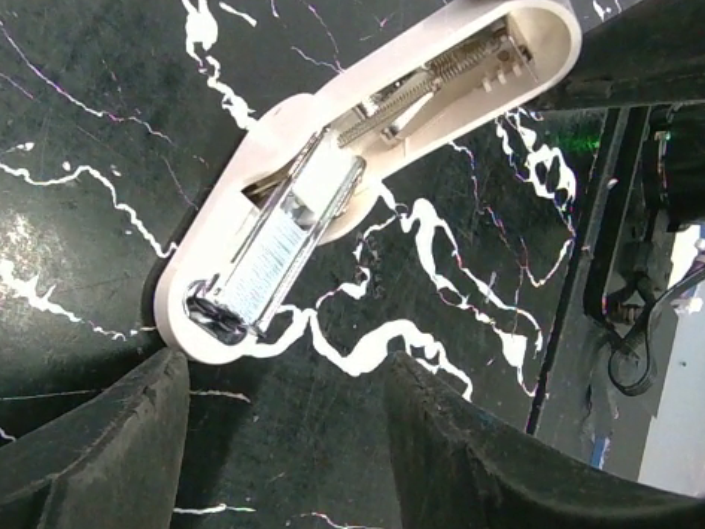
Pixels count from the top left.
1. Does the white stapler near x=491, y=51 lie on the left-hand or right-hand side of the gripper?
right
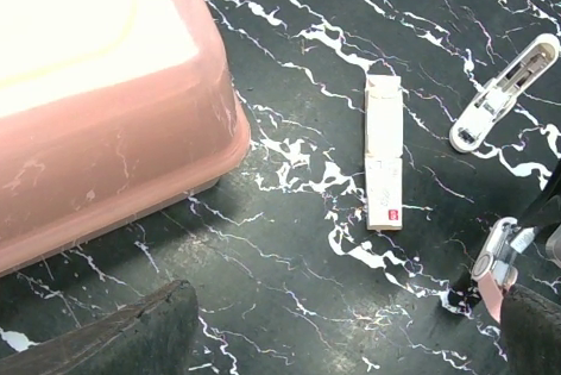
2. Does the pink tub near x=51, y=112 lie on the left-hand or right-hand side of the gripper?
left
